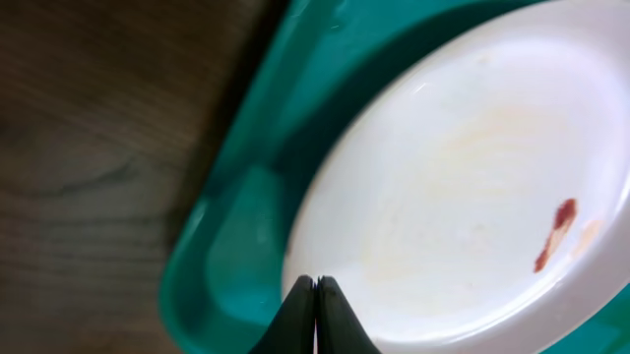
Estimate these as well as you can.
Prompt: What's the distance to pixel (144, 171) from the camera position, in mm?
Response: 105 mm

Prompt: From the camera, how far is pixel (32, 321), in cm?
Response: 12.0 cm

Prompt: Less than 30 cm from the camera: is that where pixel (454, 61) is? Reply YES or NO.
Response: YES

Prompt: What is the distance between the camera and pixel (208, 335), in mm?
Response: 135 mm

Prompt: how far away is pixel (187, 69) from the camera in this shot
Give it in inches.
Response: 3.8 in

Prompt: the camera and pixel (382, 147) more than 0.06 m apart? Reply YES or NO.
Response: YES

